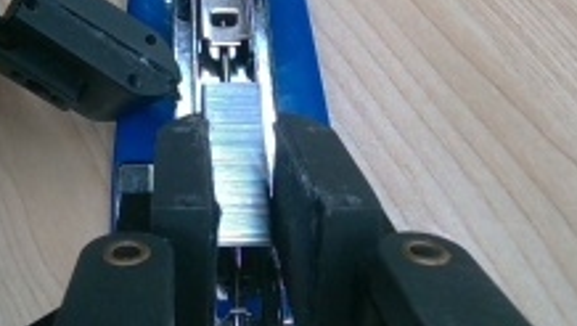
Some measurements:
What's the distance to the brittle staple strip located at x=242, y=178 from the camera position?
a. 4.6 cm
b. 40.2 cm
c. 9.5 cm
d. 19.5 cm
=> c
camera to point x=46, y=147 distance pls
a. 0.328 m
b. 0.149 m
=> b
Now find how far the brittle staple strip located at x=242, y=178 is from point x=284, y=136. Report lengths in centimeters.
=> 1.0 cm
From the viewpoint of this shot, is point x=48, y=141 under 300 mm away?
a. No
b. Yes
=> b
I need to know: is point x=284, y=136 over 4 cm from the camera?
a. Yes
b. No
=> a
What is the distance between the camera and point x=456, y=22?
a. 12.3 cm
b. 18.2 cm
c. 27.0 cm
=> b
